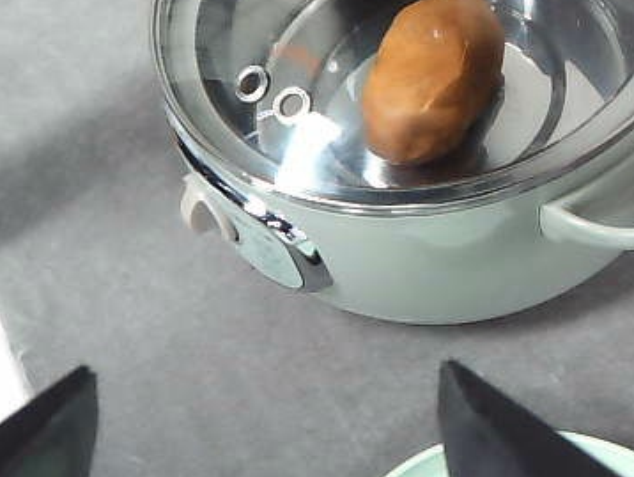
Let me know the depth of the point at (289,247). Somewhere near 347 mm.
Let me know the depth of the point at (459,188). Somewhere near 300 mm.
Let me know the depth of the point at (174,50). Somewhere near 370 mm.
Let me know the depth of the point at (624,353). Somewhere near 395 mm.
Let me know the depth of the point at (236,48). Somewhere near 418 mm.
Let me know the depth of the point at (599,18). Somewhere near 397 mm.
